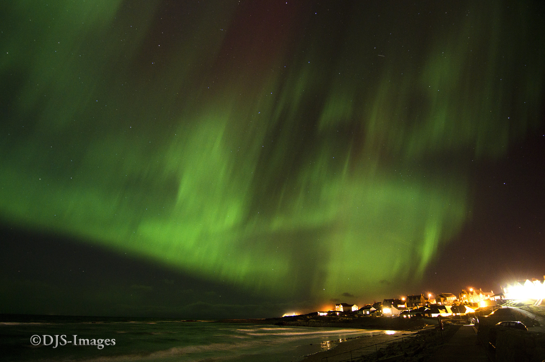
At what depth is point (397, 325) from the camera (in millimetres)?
74562

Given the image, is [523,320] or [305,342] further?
[305,342]

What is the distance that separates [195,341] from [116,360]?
68.0 ft

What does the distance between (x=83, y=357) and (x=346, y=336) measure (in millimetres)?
40342

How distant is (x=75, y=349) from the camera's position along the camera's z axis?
36094 mm

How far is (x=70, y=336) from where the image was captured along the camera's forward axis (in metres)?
50.9

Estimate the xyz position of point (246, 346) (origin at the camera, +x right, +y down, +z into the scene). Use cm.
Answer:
(-376, 2382, 4225)

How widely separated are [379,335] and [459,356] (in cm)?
3712

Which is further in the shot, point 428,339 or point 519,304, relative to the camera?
point 519,304

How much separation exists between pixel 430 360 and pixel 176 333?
2426 inches

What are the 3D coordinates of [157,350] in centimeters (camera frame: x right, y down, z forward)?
(-1528, 2254, 3897)

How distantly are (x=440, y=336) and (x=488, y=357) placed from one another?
64.0ft

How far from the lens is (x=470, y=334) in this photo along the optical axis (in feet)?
94.2

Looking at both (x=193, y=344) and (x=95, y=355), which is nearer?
(x=95, y=355)

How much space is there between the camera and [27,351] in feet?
109

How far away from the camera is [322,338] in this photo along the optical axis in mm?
49125

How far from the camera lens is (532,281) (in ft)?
254

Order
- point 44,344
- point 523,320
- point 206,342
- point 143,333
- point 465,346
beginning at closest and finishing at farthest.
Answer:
1. point 465,346
2. point 523,320
3. point 44,344
4. point 206,342
5. point 143,333

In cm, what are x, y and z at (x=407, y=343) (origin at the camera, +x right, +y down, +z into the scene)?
(1423, 1712, 3097)

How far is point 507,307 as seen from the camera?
33.7m

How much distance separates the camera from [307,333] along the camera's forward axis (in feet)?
204

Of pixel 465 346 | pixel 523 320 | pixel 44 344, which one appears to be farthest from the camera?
pixel 44 344

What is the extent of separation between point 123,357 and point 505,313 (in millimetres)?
41618
